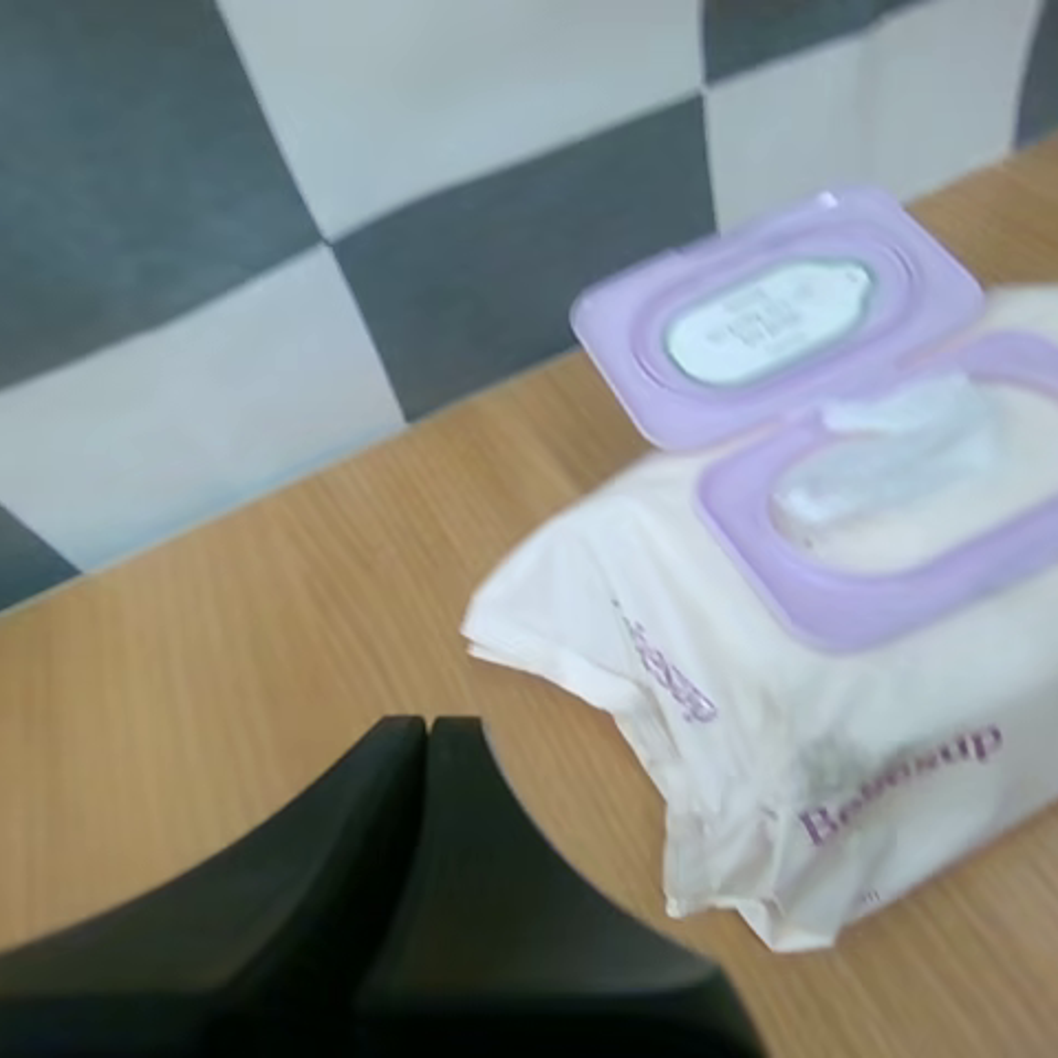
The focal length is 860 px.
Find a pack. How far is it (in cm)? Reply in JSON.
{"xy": [907, 662], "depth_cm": 19.4}
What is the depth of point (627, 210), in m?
0.344
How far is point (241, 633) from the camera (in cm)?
32.6
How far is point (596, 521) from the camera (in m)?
0.241
